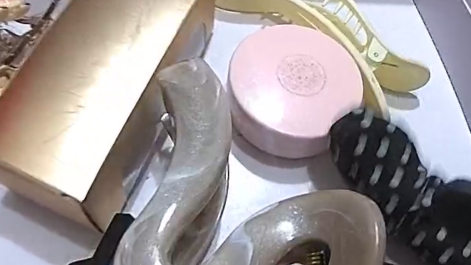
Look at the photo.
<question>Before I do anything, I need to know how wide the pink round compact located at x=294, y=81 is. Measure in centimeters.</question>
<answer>Around 4.4 centimeters across.</answer>
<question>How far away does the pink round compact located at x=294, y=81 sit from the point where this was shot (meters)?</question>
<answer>0.148 meters from the camera.</answer>
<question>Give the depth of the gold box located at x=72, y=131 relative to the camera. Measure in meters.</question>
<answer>The depth is 0.115 meters.</answer>
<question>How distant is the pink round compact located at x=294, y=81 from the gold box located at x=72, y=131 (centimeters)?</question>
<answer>approx 7.7 centimeters</answer>
